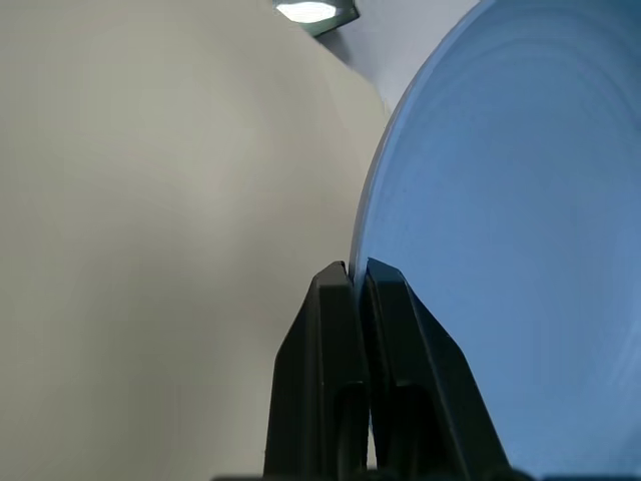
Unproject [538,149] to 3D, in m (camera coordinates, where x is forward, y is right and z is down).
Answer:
(0.139, 0.078, -0.032)

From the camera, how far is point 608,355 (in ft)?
0.533

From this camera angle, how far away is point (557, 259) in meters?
0.146

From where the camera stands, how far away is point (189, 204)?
0.250 meters

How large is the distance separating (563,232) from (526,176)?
0.096 ft

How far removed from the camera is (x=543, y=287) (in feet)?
0.470

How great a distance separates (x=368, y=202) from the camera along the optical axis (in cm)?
8.9

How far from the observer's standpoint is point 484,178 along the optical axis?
0.424ft

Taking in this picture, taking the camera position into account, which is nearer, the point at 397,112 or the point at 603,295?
the point at 397,112

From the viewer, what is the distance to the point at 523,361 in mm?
142

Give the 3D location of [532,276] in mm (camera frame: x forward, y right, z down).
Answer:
(140, 77, 12)

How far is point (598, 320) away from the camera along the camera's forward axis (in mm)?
160

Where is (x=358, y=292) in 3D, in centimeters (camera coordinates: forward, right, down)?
(8.4, 0.9, 1.1)

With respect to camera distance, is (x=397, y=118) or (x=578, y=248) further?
(x=578, y=248)

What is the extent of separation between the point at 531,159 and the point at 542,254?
0.112 ft

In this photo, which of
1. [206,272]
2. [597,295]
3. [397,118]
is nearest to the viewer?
[397,118]

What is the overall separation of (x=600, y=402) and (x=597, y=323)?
0.104ft

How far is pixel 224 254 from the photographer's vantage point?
0.256 metres

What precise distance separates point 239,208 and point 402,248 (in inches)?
7.38

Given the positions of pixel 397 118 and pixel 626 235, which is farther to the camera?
pixel 626 235

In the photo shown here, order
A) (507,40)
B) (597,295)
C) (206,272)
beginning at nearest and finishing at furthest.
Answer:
(507,40), (597,295), (206,272)

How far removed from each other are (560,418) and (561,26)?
141mm

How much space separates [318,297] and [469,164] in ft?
0.252
